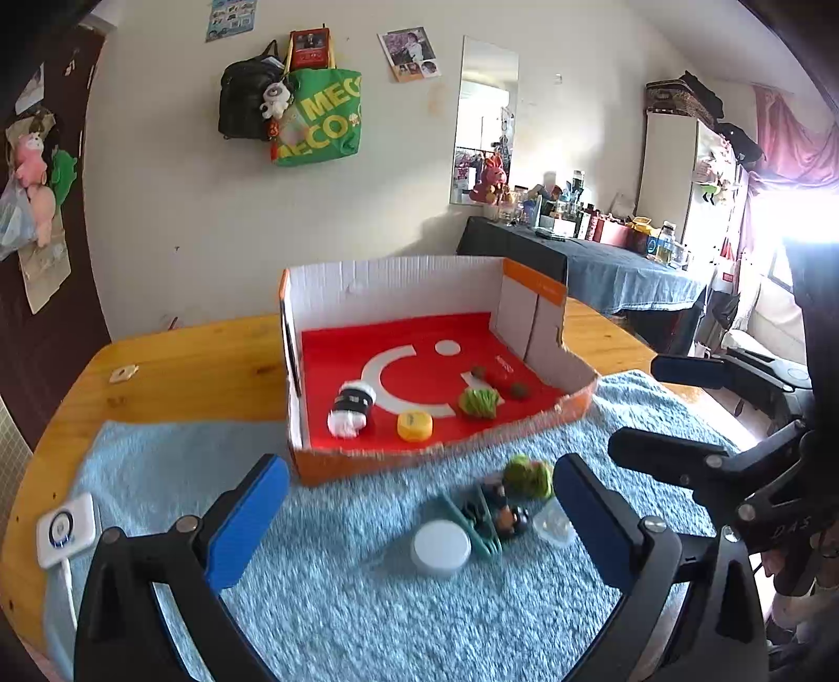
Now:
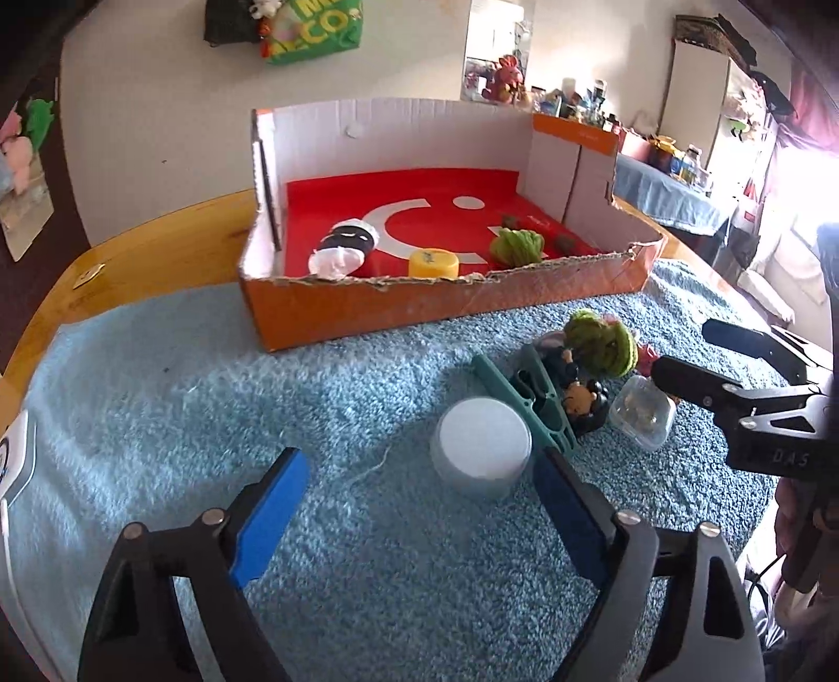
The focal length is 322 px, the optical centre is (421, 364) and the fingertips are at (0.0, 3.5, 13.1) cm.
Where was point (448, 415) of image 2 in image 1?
[420, 532]
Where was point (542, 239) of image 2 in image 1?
[497, 394]
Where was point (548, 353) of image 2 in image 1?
[490, 488]
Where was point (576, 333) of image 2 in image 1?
[509, 475]
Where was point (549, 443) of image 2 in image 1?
[481, 548]
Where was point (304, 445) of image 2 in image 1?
[334, 547]
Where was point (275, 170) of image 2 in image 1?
[294, 328]
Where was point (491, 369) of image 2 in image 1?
[449, 503]
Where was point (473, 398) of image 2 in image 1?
[437, 521]
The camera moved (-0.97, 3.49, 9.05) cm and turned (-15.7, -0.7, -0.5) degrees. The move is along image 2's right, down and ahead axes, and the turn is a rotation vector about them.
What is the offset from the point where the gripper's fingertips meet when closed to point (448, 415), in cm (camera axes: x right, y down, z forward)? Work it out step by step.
Same point in image 1: (420, 532)
Lens distortion: large, but it mostly cancels out here
Corrected for the turn = (420, 532) rotated by (15.7, 0.7, 0.5) degrees = (423, 432)
Disparity in x = 423 - 448 = -25 px
Pixels from centre = 423 - 421 = 2 px
Depth = (focal length · move right - pixels from centre · move ahead) / disparity = (322 · (-0.97) - 2 · 9.05) / (-25) = (-312.34 - 18.1) / (-25) = -330.44 / (-25) = 13.2 cm
Right of the camera = (x - centre x) · depth / focal length = (448 - 421) · 13.2 / 322 = 1.1 cm
Down from the camera = (y - centre y) · depth / focal length = (415 - 364) · 13.2 / 322 = 2.1 cm
From the fingertips = (right, down, depth) - fingertips = (1.1, 2.1, 13.2) - (0.0, 3.5, 13.1) = (1.1, -1.4, 0.1) cm
Between the fingers? maybe
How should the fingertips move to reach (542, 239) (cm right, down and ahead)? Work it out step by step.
Same point in image 1: (497, 394)
Lens distortion: too large to triangulate
Estimated depth ≈ 20.3 cm
Right of the camera ≈ 8.5 cm
Down from the camera ≈ -8.8 cm
From the fingertips = (right, down, depth) - fingertips = (8.5, -8.8, 20.3) - (0.0, 3.5, 13.1) = (8.5, -12.3, 7.2) cm
Between the fingers? no
